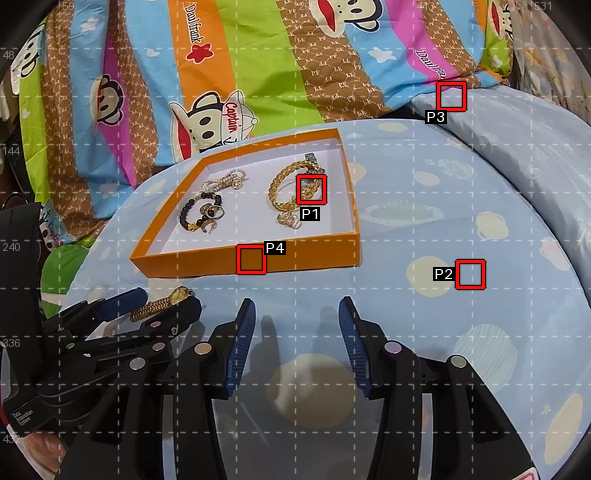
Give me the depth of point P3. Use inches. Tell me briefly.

12.1 inches from the camera.

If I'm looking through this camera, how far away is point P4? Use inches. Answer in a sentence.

It's roughly 6.4 inches from the lens.

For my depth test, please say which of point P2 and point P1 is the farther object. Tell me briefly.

Point P1, I'd say.

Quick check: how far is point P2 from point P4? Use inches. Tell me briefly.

Close to 6.3 inches.

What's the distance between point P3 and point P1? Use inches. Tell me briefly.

Somewhere around 15.6 inches.

